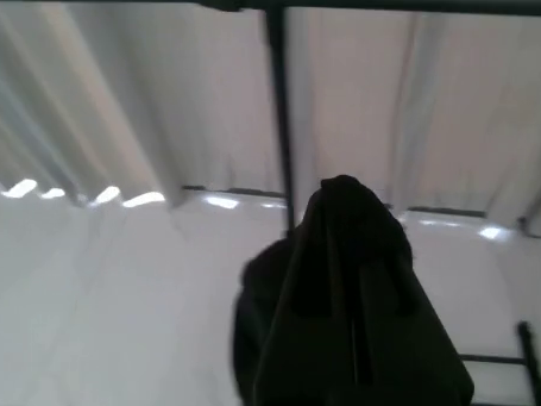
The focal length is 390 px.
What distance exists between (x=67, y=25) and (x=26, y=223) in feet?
3.059

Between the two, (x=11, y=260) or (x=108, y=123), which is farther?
(x=11, y=260)

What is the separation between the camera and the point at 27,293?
1.473m

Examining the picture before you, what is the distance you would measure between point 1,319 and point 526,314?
1.819 metres

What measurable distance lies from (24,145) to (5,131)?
0.243 ft

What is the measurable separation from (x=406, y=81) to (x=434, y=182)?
1.556 feet

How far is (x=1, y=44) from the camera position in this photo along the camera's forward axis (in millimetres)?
1233

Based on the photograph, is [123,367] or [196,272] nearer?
[123,367]

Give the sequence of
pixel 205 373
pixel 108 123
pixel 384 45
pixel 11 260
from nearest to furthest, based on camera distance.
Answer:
pixel 384 45 < pixel 205 373 < pixel 108 123 < pixel 11 260

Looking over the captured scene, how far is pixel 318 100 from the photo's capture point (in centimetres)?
129.6

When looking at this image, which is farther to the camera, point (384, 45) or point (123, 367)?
point (123, 367)

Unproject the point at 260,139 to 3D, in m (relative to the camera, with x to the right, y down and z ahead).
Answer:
(-0.030, -0.233, 1.442)

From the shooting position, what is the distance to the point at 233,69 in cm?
123.9

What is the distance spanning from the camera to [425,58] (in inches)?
43.06

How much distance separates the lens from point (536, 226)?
1.373m

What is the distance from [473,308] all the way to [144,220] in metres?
1.306

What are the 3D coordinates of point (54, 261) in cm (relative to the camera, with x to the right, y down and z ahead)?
(-82.4, 22.5, 155.2)

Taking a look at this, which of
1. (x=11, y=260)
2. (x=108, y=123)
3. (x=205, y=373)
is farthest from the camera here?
(x=11, y=260)

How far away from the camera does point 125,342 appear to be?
1322 millimetres

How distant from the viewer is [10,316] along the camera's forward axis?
142.1 centimetres

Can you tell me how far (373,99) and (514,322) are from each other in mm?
891

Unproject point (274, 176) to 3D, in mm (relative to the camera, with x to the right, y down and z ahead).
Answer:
(20, -104, 1550)

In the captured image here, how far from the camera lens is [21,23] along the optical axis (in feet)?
3.842
